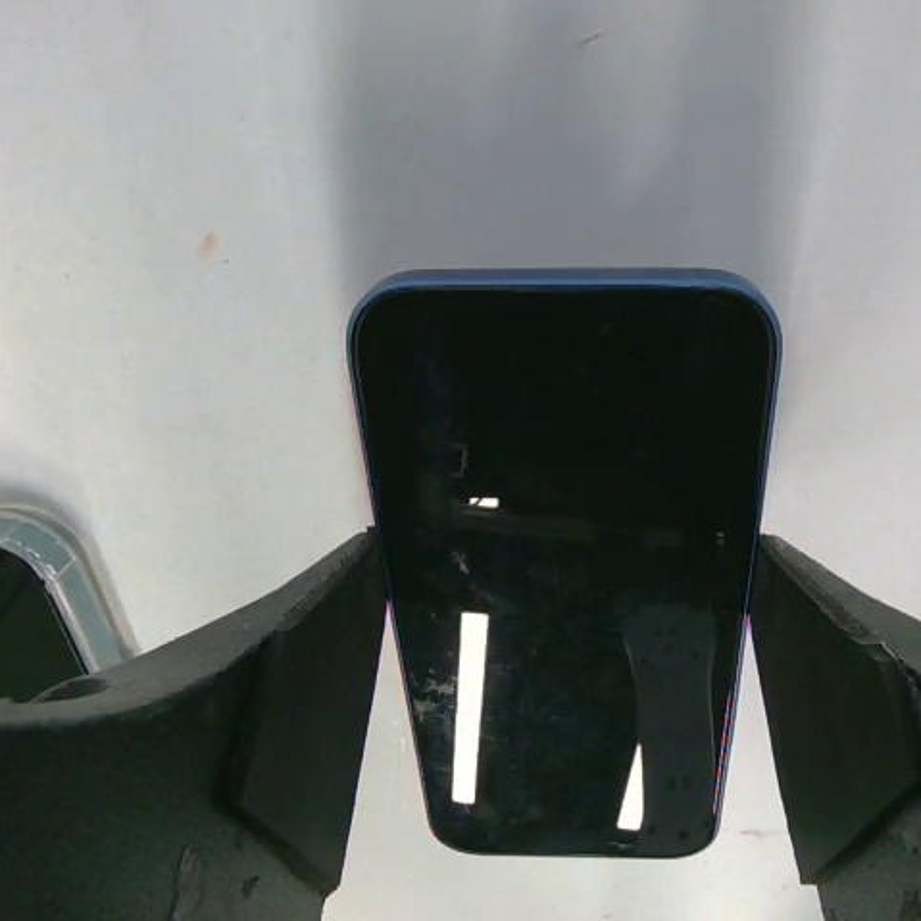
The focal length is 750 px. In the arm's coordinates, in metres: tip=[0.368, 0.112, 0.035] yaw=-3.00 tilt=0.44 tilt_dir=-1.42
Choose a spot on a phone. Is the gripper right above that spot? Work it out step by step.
Phone: at (564, 422)
Spot straight below the gripper: (569, 549)
Gap right in the picture ≈ 0.000 m
Gap up in the picture ≈ 0.029 m
Picture right, in the arm's axes = (cos(yaw), sin(yaw)) = (cos(-3.00), sin(-3.00)) = (-0.990, -0.141)
Picture up, in the arm's axes = (-sin(yaw), cos(yaw)) = (0.141, -0.990)
Move = gap right · picture right + gap up · picture up = 0.000 · (-0.990, -0.141) + 0.029 · (0.141, -0.990) = (0.004, -0.029) m
New position = tip + move = (0.368, 0.112) + (0.004, -0.029) = (0.372, 0.083) m
Distance to move = √(0.004² + (-0.029)²) = 0.029 m
Lined up (within 0.02 m)? 0.029 ≥ 0.02, so no
